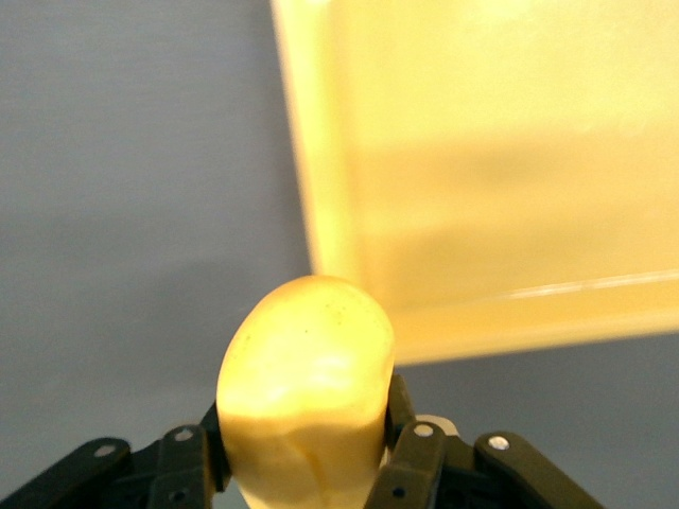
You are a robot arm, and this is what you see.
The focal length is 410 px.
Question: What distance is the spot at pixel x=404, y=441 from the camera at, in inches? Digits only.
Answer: 4.3

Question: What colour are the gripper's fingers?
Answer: Black

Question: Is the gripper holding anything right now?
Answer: Yes, it has a smooth, rounded yellow object that looks like a potato between its fingers.

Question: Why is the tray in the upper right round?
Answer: It isn't round; it has straight edges and a corner.

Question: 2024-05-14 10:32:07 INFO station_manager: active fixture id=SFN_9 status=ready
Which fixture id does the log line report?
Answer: SFN_9

